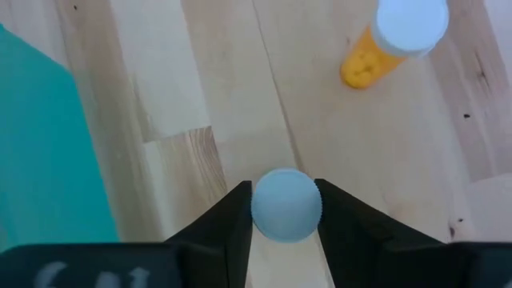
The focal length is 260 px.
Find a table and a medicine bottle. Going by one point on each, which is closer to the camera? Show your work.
Table: at (239, 95), depth ≈ 15.9 cm
Medicine bottle: at (286, 205), depth ≈ 9.3 cm
Compare the depths: 9.3 < 15.9
Closer: medicine bottle
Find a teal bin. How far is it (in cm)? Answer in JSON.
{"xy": [40, 160], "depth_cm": 11.5}
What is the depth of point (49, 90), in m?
0.14
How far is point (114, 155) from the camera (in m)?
0.16
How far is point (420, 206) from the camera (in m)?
0.15
